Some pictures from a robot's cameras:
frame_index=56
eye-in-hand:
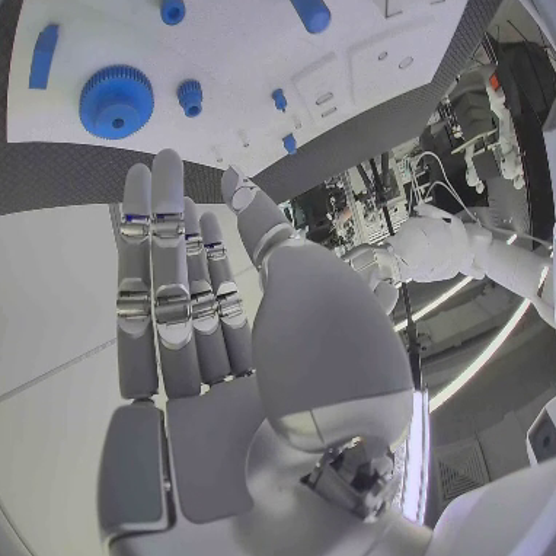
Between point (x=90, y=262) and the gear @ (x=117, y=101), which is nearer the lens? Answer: The gear @ (x=117, y=101), I think.
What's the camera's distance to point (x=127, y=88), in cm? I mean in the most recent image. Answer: 8.6 cm, roughly.
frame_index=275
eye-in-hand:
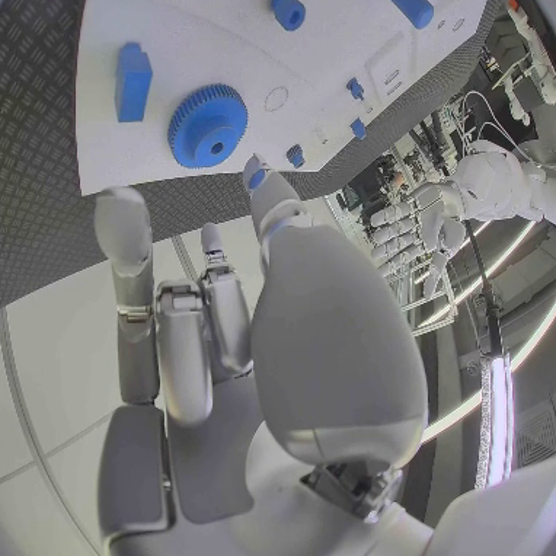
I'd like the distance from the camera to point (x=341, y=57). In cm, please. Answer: It's roughly 12.4 cm from the lens.
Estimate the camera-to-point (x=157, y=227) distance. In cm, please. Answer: I'd say 21.9 cm.
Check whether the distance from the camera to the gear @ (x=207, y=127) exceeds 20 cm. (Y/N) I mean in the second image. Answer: N
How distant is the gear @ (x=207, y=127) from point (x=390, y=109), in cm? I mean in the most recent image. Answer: Around 36.7 cm.
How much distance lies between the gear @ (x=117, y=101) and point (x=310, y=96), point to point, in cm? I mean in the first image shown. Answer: 20.5 cm or so.
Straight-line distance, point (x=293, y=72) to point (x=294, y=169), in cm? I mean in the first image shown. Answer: That's roughly 30.7 cm.
